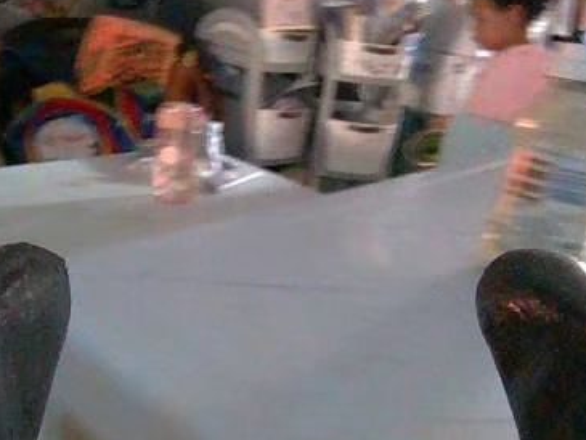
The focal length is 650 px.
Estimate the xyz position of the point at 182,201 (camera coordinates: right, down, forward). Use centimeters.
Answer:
(-20.6, -3.4, 119.1)

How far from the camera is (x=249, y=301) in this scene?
0.37 metres

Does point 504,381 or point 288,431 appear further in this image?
point 288,431

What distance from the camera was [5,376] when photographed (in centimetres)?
7.2

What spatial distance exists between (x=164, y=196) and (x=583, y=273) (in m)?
1.12

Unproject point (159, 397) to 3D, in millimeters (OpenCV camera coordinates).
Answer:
(-59, 78, 281)

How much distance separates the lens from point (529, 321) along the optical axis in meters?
0.09

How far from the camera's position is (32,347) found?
8.0 cm

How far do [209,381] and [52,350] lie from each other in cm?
21.3

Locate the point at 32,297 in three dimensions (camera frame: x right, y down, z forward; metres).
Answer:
(-0.033, 0.010, 0.080)

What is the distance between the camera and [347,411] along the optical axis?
0.28 m

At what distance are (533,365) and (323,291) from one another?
0.996 ft

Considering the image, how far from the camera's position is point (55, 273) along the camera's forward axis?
9.0 cm

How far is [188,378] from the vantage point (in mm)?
295

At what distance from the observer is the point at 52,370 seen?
0.09 m

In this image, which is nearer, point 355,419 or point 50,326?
point 50,326

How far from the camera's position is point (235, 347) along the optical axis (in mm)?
321

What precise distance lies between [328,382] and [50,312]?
0.23 m

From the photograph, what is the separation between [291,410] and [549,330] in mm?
212

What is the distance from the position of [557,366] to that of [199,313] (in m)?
0.28

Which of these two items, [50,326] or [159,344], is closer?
[50,326]
